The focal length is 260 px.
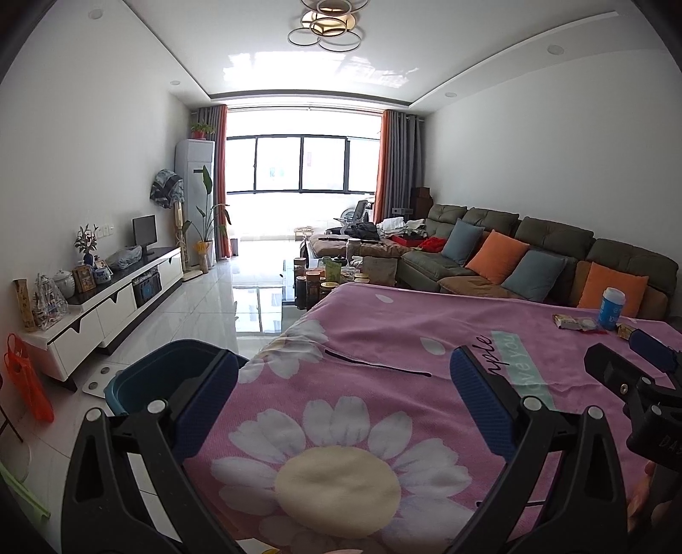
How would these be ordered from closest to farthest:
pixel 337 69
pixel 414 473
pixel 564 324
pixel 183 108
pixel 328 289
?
1. pixel 414 473
2. pixel 564 324
3. pixel 328 289
4. pixel 337 69
5. pixel 183 108

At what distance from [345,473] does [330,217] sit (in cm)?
480.9

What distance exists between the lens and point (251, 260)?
11.763ft

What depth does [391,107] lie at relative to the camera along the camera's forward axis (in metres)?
3.271

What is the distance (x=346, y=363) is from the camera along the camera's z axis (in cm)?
27.2

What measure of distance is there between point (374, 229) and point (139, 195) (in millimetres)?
2715

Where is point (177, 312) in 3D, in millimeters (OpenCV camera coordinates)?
(-1411, 315, 1885)

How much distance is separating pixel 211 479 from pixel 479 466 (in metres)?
0.191

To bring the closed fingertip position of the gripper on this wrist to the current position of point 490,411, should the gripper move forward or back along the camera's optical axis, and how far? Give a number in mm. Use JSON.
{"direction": "back", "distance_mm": 60}

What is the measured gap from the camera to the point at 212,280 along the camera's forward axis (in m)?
2.714

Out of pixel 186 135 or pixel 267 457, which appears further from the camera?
pixel 186 135

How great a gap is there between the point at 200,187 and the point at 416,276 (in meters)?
2.757

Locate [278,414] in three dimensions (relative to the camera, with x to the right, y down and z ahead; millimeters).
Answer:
(-55, 116, 191)

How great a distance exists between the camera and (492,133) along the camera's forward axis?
2.122 meters

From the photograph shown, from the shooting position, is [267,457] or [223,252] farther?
[223,252]

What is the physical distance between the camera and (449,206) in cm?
283.0

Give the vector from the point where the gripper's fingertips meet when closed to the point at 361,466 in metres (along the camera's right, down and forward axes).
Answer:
(0.012, 0.099, 0.017)

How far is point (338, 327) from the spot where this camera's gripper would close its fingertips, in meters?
0.216

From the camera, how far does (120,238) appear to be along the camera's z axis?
1710 millimetres

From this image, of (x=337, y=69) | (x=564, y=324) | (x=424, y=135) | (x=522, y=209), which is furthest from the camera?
(x=424, y=135)

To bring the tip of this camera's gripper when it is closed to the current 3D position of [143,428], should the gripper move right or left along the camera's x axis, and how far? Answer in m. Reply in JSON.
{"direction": "left", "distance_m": 0.055}

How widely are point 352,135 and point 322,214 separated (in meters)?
1.592

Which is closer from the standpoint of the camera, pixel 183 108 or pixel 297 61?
pixel 297 61

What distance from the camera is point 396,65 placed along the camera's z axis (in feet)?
6.819

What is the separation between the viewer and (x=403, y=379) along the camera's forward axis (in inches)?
9.69

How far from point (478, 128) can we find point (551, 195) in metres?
1.324

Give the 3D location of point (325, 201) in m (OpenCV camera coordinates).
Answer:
(-0.343, -1.347, 4.698)
